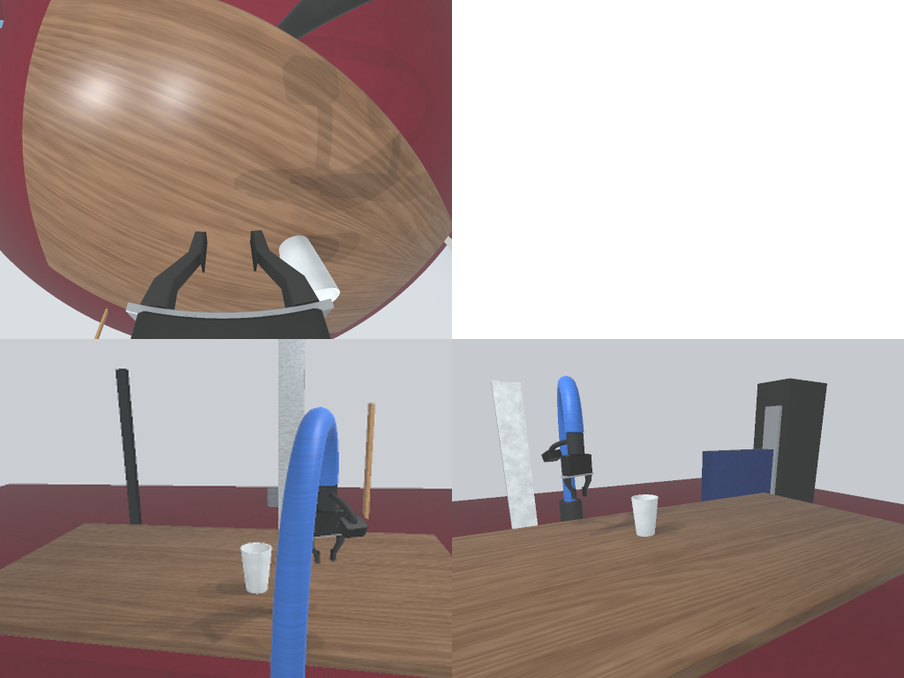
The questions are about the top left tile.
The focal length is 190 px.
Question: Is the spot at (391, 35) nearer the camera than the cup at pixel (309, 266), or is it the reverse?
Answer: cup at pixel (309, 266)

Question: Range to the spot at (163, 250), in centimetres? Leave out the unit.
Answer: 29.6

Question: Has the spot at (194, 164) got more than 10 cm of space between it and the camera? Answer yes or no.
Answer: Yes.

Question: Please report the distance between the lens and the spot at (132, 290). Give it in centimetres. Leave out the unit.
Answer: 37.0

